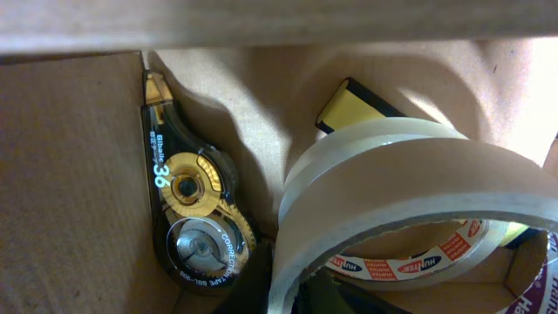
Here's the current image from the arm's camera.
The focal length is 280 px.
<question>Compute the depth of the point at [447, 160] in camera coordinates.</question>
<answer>around 6.1 cm</answer>
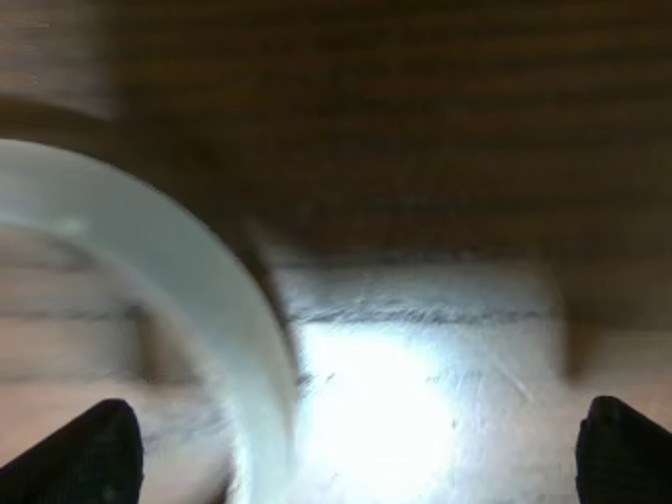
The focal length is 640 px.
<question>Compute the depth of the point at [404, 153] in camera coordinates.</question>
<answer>around 9.1 cm</answer>
